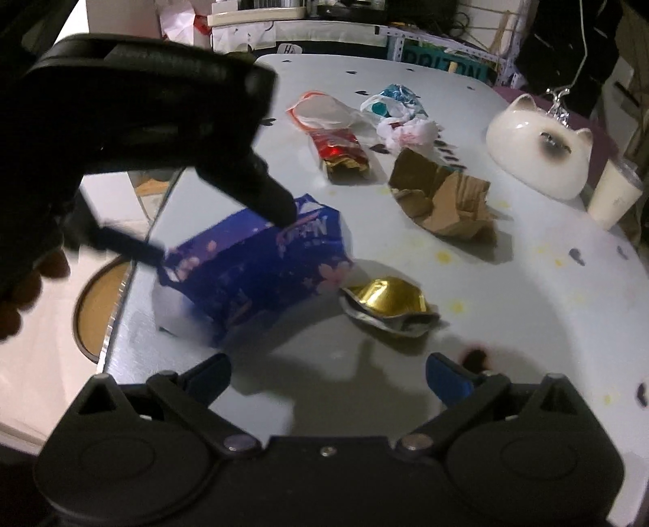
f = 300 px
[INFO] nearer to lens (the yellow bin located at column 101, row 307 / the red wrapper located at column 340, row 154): red wrapper
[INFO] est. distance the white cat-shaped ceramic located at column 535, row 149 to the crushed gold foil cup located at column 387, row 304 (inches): 12.8
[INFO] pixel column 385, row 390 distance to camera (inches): 7.4
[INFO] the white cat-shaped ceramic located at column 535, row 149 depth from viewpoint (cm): 30.9
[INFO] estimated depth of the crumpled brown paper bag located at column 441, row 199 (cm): 26.5
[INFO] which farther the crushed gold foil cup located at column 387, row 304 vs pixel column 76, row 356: pixel column 76, row 356
